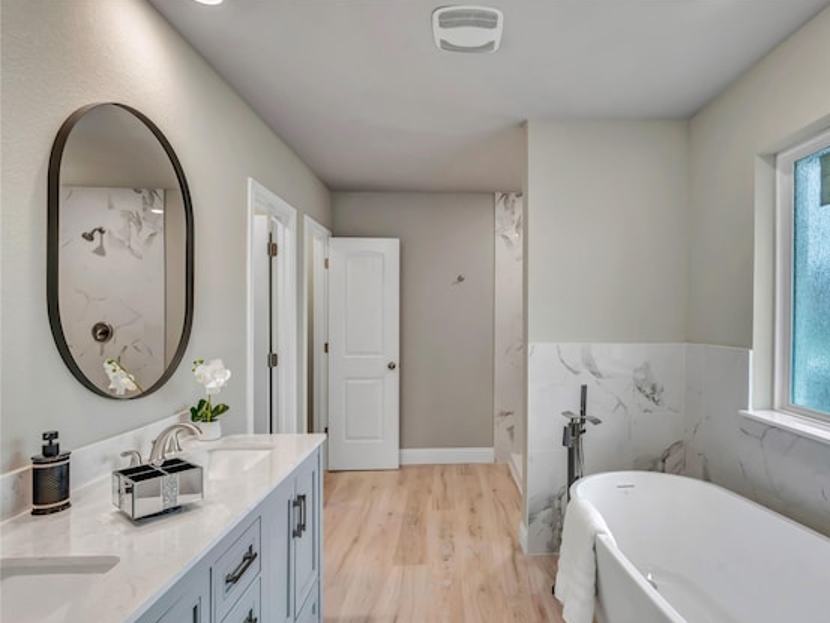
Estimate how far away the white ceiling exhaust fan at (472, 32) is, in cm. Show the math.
Opposite edges: (432, 28), (502, 30)
Real span ≈ 27.9 cm
Span in the image = √((502 − 432)² + (30 − 28)²) = 70 px
Focal length ≈ 470 px
Depth = focal length × real span / span in the image = 470 × 27.9 / 70 = 187.3 cm
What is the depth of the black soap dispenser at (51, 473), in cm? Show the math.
Opposite edges: (51, 430), (51, 513)
Real span ≈ 21.0 cm
Span in the image = 513 − 430 = 83 px
Depth = focal length × real span / span in the image = 470 × 21.0 / 83 = 118.9 cm
